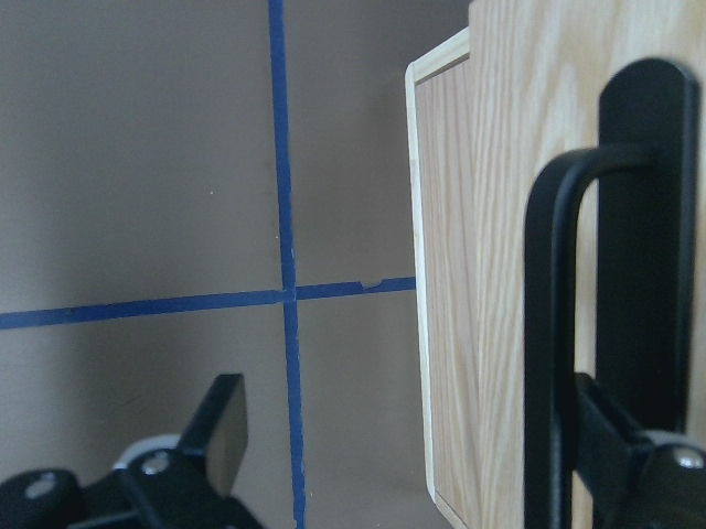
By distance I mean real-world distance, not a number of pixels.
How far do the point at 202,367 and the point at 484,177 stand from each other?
0.22 metres

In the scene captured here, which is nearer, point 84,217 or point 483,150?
point 483,150

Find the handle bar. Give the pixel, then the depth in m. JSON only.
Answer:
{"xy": [546, 331], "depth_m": 0.132}

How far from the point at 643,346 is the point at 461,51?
20.8 cm

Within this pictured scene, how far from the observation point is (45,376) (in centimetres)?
31.8

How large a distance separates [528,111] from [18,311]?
0.31m

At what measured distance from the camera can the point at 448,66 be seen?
31.6cm

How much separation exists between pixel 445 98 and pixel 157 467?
0.28 m

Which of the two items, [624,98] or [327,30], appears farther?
[327,30]

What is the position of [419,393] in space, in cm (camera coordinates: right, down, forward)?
(5.0, 10.0, 40.2)

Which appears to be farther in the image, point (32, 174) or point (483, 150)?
point (32, 174)

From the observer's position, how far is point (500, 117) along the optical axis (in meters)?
0.23

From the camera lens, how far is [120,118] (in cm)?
32.2

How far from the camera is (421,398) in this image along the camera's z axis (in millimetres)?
402

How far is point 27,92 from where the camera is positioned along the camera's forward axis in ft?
1.00

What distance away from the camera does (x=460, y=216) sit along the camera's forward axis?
32.0 centimetres

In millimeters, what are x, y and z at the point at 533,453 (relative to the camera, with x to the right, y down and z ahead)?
(48, 50, 137)

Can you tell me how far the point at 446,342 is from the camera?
35.8 cm
